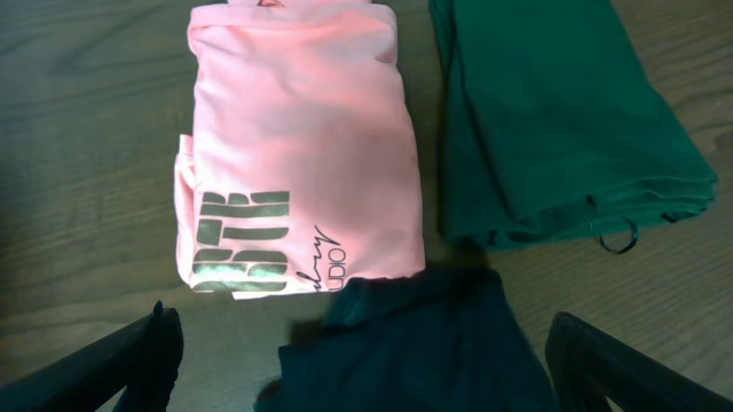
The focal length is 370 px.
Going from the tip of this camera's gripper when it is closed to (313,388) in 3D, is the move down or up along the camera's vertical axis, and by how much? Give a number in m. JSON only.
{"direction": "down", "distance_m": 0.081}

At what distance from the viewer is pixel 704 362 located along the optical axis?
0.256m

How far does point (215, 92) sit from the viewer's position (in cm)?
28.9

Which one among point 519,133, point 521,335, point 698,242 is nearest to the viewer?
point 521,335

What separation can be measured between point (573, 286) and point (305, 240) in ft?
0.651

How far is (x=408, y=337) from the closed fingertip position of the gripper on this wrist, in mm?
159

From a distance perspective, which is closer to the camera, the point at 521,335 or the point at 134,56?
the point at 521,335

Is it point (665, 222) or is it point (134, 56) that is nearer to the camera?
point (665, 222)

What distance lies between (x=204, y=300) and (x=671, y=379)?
10.76 inches

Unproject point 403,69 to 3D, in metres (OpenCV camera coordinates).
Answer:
(0.036, -0.119, 0.326)

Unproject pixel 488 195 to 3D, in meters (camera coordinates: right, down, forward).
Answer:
(0.086, -0.006, 0.255)

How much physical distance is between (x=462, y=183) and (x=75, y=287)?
299mm

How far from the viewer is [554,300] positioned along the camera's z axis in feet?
0.883

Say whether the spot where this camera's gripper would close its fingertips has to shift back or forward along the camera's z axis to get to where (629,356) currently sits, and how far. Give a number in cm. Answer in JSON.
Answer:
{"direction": "back", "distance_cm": 2.5}

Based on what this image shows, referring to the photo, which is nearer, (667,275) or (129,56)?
(667,275)

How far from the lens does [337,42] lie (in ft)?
1.010

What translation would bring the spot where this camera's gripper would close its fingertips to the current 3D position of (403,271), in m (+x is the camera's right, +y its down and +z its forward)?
(0.028, 0.012, 0.163)

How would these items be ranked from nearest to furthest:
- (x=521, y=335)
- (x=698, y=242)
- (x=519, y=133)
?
(x=521, y=335), (x=519, y=133), (x=698, y=242)

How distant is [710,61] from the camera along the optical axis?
1.063ft

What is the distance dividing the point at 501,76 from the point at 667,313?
0.692 feet

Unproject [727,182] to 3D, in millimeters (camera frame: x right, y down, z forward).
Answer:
(290, -17, 292)

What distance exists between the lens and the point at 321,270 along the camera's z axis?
10.05 inches

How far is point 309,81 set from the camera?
299 mm

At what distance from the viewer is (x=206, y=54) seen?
0.295 meters

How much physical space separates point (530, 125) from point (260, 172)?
0.197m

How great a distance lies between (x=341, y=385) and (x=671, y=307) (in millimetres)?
243

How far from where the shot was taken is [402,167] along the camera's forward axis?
0.901 ft
